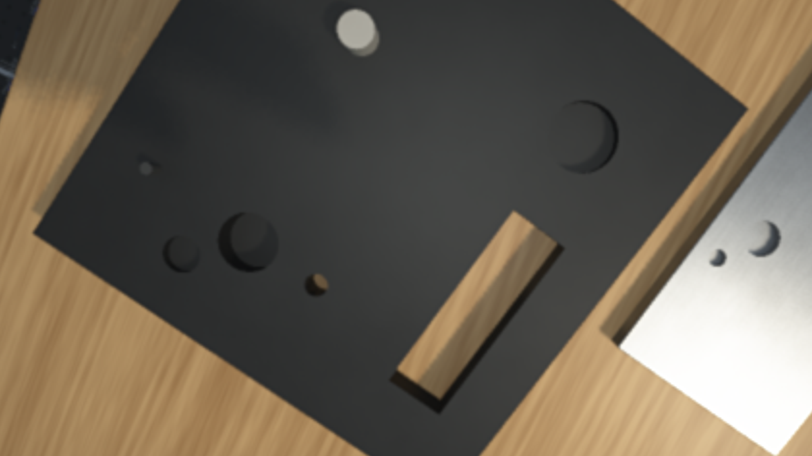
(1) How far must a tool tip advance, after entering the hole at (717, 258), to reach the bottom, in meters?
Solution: 0.005 m
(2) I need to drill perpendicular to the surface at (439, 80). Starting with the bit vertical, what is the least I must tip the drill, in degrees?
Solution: 0 degrees
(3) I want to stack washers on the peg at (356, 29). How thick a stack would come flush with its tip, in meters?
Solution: 0.014 m
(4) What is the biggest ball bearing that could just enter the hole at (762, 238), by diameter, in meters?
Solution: 0.016 m
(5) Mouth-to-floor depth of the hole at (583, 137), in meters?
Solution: 0.008 m
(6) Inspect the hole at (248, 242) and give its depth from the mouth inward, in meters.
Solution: 0.015 m
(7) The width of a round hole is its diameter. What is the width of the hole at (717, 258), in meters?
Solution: 0.008 m
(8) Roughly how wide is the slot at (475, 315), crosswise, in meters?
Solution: 0.028 m
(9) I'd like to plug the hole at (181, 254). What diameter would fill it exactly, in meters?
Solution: 0.016 m
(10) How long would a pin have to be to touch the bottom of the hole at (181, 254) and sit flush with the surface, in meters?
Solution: 0.006 m
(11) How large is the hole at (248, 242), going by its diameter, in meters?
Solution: 0.026 m
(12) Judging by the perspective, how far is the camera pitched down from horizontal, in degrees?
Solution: 84 degrees
